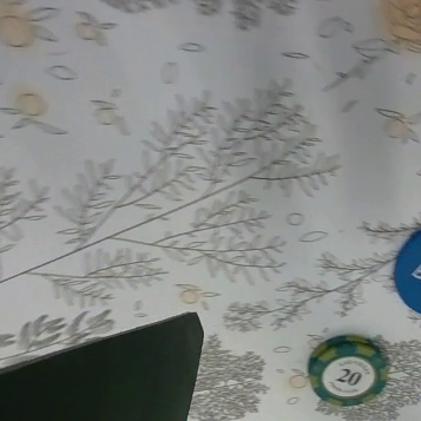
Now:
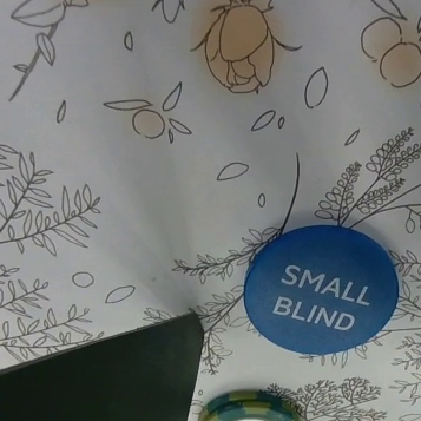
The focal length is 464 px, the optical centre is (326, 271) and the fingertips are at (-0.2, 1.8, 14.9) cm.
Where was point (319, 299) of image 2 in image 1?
out of view
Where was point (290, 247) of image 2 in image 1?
out of view
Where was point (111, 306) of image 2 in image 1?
[302, 243]
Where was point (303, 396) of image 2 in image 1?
[395, 351]
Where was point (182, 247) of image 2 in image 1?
[372, 213]
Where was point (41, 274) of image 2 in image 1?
[270, 207]
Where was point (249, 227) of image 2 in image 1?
out of view
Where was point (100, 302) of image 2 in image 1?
[296, 239]
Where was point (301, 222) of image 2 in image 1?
out of view
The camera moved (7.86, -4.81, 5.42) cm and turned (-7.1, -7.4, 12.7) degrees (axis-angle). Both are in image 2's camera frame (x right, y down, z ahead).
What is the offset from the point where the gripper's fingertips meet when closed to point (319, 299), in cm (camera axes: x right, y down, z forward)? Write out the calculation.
Same point in image 1: out of view, so can't triangulate
Depth by eye ≈ 14.6 cm
Right of the camera = (x - centre x) · depth / focal length = (319 - 326) · 14.6 / 464 = -0.2 cm
Down from the camera = (y - centre y) · depth / focal length = (299 - 271) · 14.6 / 464 = 0.9 cm
From the fingertips = (right, down, depth) - fingertips = (-0.2, 0.9, 14.6) - (-0.2, 1.8, 14.9) = (0.0, -0.9, -0.3) cm
Between the fingers? yes
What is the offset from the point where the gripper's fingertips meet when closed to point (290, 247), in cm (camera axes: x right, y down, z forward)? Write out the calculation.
Same point in image 1: out of view, so can't triangulate
Depth by eye ≈ 13.6 cm
Right of the camera = (x - centre x) · depth / focal length = (290 - 326) · 13.6 / 464 = -1.1 cm
Down from the camera = (y - centre y) · depth / focal length = (247 - 271) · 13.6 / 464 = -0.7 cm
From the fingertips = (right, down, depth) - fingertips = (-1.1, -0.7, 13.6) - (-0.2, 1.8, 14.9) = (-0.9, -2.5, -1.3) cm
Between the fingers? no
